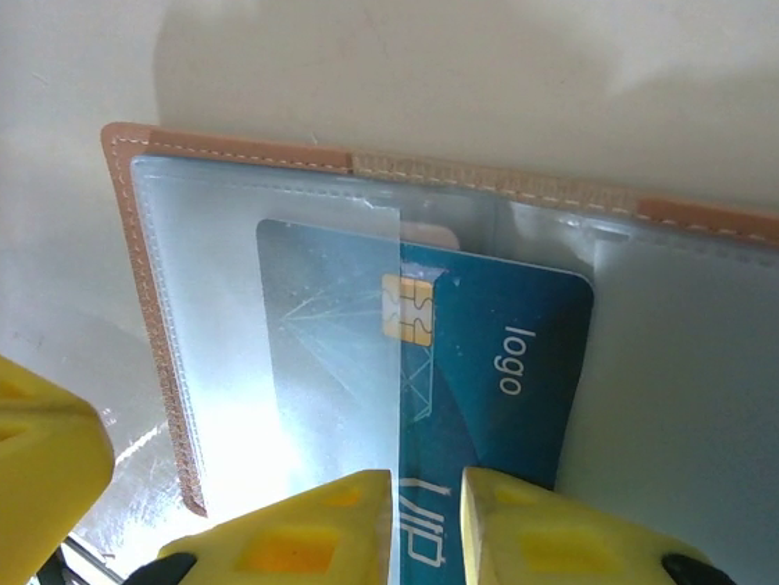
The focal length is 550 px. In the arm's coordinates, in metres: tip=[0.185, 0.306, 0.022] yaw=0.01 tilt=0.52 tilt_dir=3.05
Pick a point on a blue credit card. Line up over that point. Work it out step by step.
Blue credit card: at (495, 371)
Spot straight below the gripper: (434, 489)
Gap right in the picture ≈ 0.009 m
Gap up in the picture ≈ 0.025 m
Picture right, in the arm's axes = (cos(yaw), sin(yaw)) = (cos(0.01), sin(0.01)) = (1.000, 0.010)
Picture up, in the arm's axes = (-sin(yaw), cos(yaw)) = (-0.010, 1.000)
Move = gap right · picture right + gap up · picture up = 0.009 · (1.000, 0.010) + 0.025 · (-0.010, 1.000) = (0.009, 0.025) m
New position = tip + move = (0.185, 0.306) + (0.009, 0.025) = (0.194, 0.331) m
Distance to move = √(0.009² + 0.025²) = 0.027 m
Lined up before moving (within 0.02 m)? 0.027 ≥ 0.02, so no
